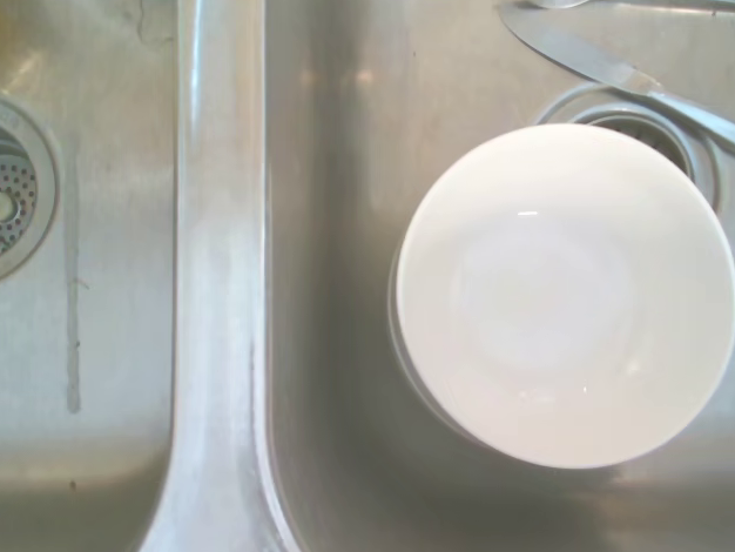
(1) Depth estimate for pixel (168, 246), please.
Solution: Maybe 0.405 metres.
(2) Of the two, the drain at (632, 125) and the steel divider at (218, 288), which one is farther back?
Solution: The drain is the more distant one.
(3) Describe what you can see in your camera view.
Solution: A white bowl sits in the right basin of a metal double sink, partly covering a drain, with metal cutlery near the top right and another drain in the left basin.
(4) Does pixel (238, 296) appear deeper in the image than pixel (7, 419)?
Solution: no
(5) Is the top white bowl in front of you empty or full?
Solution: The top white bowl is empty.
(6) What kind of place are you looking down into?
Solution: A stainless steel double sink
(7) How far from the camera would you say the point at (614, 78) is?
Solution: Depth: 0.408 metres.
